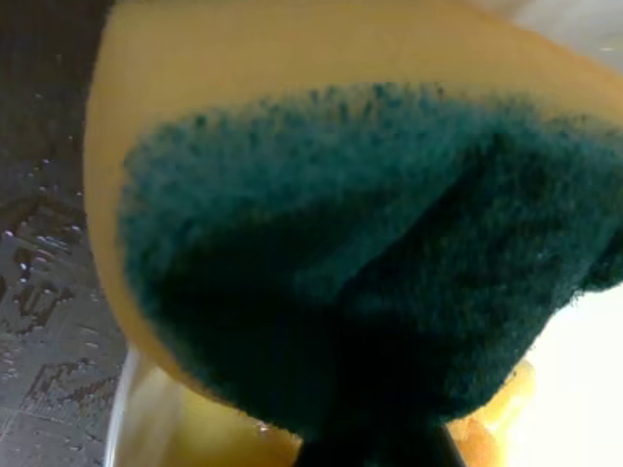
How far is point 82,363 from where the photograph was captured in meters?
0.094

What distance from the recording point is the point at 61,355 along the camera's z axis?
3.65 inches

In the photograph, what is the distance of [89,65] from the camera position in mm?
78

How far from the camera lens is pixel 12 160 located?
8.1 cm

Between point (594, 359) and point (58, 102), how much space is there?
11.6 cm

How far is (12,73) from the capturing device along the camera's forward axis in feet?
0.252

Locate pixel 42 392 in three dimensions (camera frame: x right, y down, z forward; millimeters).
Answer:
(-44, 26, 95)

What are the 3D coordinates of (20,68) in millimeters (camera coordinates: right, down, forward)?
(-40, -23, 77)

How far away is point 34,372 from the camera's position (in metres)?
0.093

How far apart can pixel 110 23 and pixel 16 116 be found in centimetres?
1.9

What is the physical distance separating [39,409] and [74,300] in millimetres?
22

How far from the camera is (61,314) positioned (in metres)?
0.090

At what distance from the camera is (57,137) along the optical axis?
81 mm
